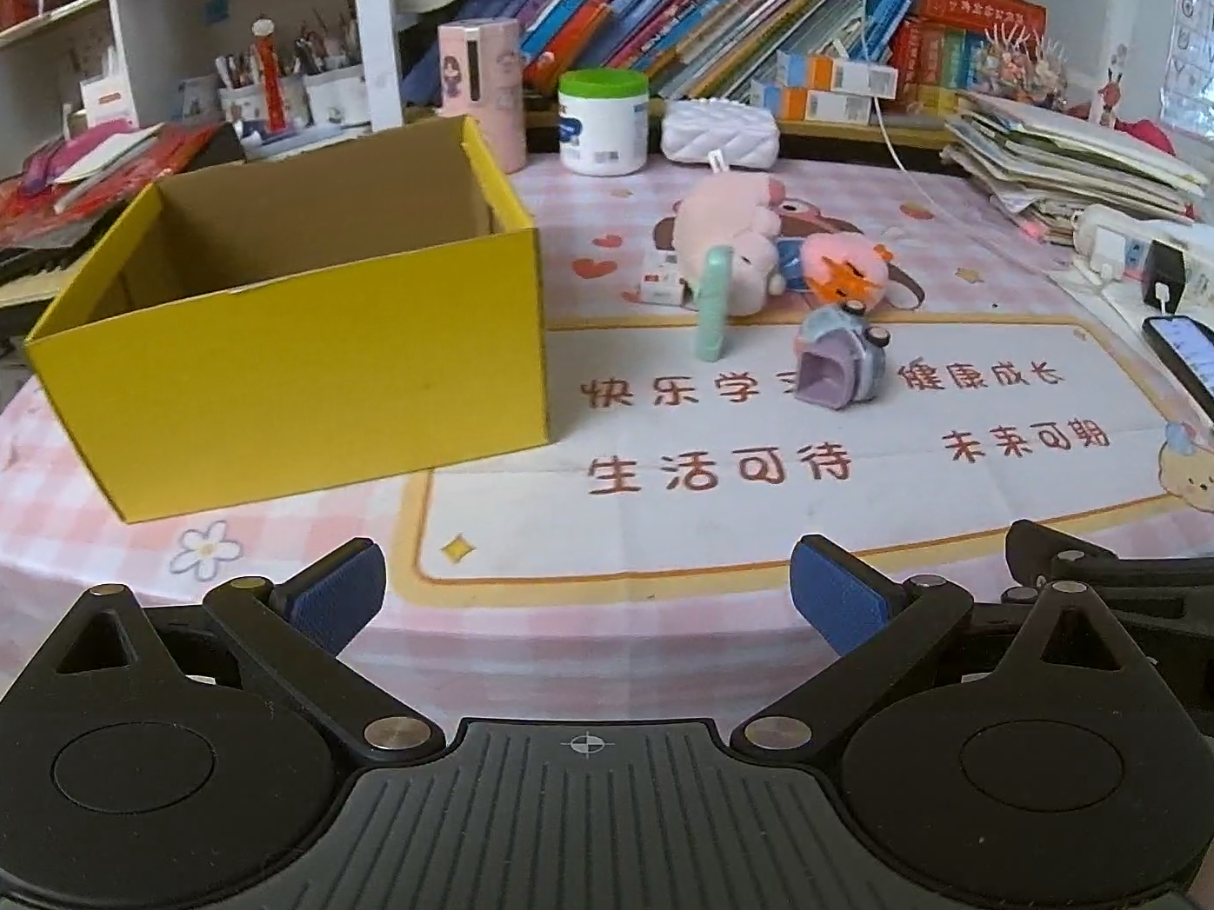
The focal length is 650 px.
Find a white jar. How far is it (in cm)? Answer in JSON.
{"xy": [603, 122], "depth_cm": 61.0}
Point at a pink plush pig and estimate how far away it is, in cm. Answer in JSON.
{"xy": [732, 227], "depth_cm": 41.3}
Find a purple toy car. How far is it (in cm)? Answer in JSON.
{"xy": [841, 366], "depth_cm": 33.5}
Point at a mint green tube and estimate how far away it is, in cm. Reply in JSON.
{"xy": [715, 305], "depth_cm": 36.7}
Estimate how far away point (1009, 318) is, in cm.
43.9
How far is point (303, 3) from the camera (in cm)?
84.0
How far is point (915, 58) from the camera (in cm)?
70.6
